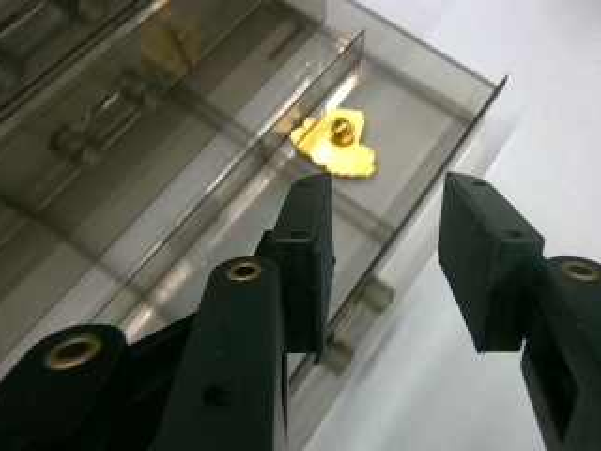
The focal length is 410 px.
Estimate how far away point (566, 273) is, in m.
0.072
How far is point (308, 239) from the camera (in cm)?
7.7
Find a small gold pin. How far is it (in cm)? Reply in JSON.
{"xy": [323, 138], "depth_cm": 18.5}
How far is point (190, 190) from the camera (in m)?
0.174
